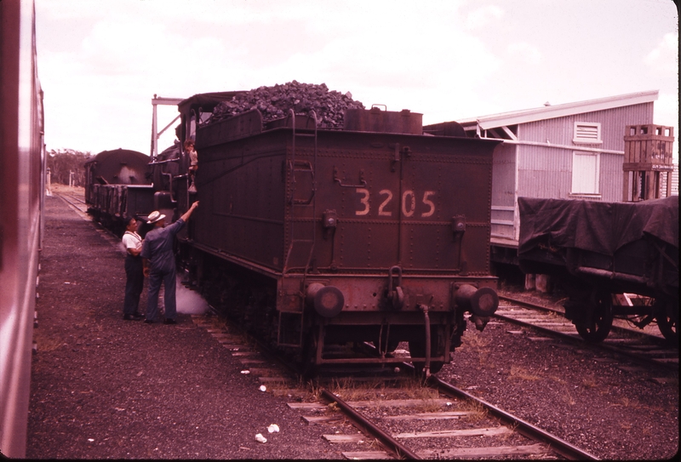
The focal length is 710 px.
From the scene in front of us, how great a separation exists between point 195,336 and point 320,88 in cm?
404

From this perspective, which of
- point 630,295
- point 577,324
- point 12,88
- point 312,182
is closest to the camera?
point 12,88

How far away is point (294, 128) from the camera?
7359 mm

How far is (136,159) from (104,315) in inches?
852

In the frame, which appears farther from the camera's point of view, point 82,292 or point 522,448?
point 82,292

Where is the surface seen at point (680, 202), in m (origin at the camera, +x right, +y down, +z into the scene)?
(3.66, -0.30, 7.69)

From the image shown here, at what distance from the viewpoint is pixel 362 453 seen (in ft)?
18.6

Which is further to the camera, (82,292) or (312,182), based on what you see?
(82,292)

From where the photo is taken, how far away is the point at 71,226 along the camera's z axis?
34.9 meters

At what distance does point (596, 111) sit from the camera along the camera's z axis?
21234 mm

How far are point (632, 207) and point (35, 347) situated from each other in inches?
307

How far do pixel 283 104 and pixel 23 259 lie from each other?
6624 millimetres

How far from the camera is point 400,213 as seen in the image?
7.91m

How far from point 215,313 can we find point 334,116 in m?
4.95

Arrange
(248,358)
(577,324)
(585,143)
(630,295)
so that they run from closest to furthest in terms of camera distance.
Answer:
(248,358), (577,324), (630,295), (585,143)

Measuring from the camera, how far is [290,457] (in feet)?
18.1

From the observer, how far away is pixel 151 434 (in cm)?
604

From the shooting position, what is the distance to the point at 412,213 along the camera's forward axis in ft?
26.2

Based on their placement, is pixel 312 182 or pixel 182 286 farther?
pixel 182 286

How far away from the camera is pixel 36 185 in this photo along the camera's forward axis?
6824mm

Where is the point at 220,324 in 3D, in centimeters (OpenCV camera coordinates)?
(-189, 147, 1123)

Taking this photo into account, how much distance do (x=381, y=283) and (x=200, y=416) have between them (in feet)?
7.70

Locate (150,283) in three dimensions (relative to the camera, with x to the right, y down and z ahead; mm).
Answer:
(-3023, 839, 11352)
